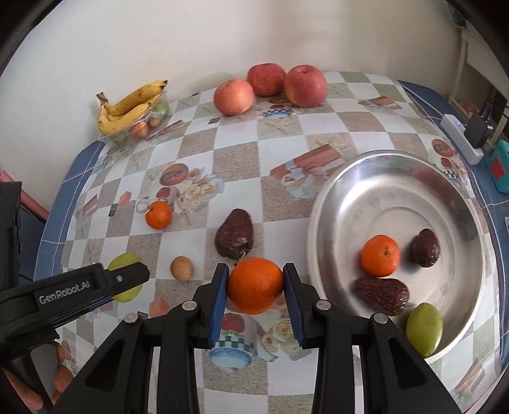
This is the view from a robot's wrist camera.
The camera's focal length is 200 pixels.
Query: Which side of the frame should the arm head for if it wants to touch the steel bowl located at x=394, y=194: right or left?
Result: Right.
Query: If the arm reached for the image centre instead of the steel bowl located at x=394, y=194, which way would it be off from the steel bowl located at x=394, y=194, left or right?
Result: Left.
